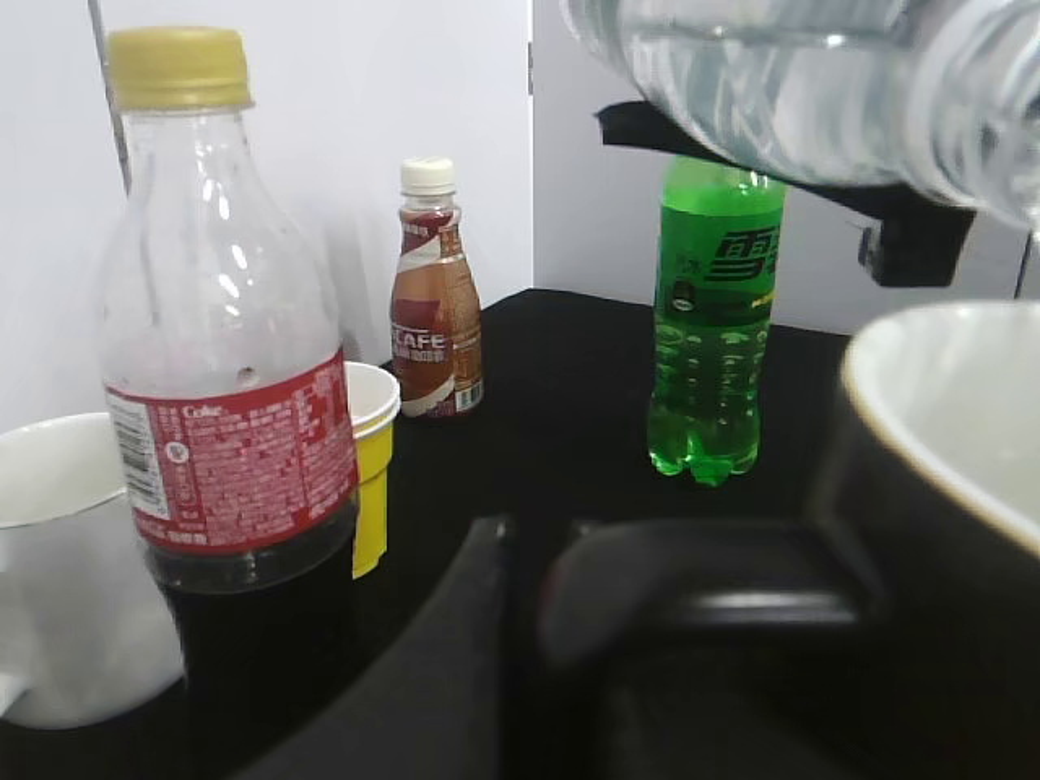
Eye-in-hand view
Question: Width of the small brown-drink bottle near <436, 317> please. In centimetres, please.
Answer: 5.1

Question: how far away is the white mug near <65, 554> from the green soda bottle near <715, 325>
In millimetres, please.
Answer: 280

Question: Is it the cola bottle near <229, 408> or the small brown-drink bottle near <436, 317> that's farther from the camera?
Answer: small brown-drink bottle

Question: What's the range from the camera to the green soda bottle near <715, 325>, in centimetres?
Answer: 37.8

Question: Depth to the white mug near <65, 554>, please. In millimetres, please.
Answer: 275

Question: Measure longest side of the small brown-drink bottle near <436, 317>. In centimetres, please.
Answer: 15.8

